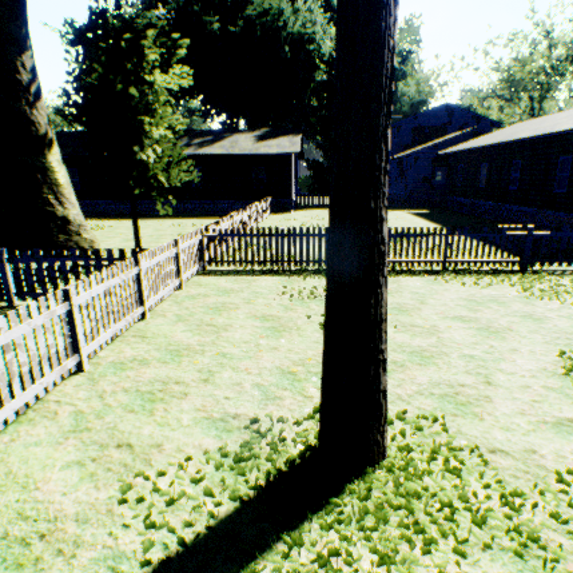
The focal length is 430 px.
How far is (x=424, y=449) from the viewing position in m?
4.34

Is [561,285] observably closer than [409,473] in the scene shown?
No

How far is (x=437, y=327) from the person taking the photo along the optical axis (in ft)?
26.5

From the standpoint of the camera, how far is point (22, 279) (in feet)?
33.0

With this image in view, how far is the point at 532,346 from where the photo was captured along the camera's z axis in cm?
708

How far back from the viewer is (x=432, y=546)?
3155mm

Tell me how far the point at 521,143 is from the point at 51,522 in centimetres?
2732

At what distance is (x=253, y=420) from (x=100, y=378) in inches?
105

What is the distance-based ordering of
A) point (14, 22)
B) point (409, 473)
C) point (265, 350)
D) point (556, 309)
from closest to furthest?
point (409, 473)
point (265, 350)
point (556, 309)
point (14, 22)

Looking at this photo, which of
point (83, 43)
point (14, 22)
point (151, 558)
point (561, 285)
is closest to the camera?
point (151, 558)

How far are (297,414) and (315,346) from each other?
224 cm

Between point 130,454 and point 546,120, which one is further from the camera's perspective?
point 546,120

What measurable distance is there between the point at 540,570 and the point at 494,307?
7079 millimetres

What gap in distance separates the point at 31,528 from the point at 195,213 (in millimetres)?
33408

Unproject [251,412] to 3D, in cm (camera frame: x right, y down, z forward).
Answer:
(-43, 158, 523)

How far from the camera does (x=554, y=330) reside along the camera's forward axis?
25.6 ft

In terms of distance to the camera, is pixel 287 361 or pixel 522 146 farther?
pixel 522 146

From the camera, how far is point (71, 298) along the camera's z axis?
20.4 ft

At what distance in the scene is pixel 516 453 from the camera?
14.0 feet

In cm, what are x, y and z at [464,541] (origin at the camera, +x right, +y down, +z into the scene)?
(141, 203, 319)

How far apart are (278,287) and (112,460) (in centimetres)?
736

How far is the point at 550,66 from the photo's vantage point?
58792mm

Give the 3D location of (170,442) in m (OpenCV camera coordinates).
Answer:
(-1.28, 1.74, 4.64)
